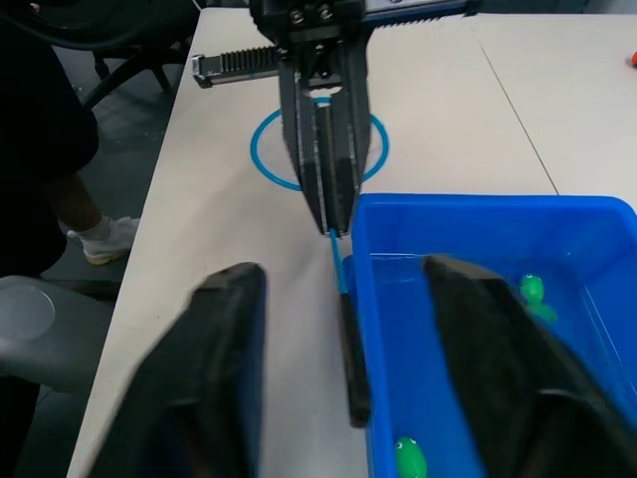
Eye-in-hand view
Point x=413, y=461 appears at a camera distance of 207 millimetres.
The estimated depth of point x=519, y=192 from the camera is 359 millimetres.
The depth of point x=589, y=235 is 271 millimetres.
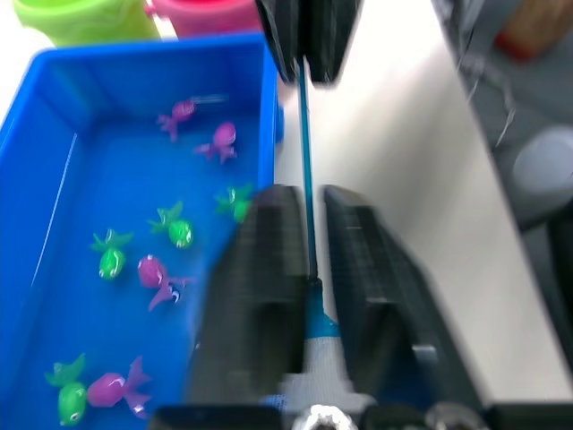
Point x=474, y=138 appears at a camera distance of 265 millimetres.
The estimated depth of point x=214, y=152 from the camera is 256 millimetres.
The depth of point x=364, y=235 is 69 millimetres.
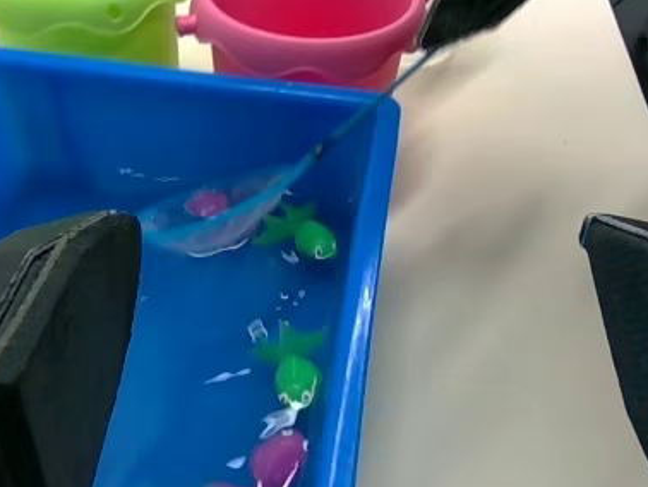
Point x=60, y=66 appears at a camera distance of 286 millimetres.
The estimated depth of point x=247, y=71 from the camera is 295 millimetres.
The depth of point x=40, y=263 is 68 millimetres.
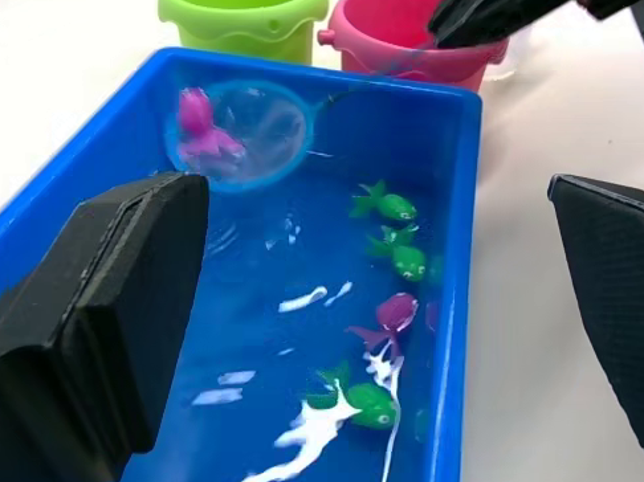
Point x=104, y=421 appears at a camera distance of 63 millimetres.
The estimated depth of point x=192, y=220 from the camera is 89 millimetres.
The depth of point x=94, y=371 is 61 millimetres.
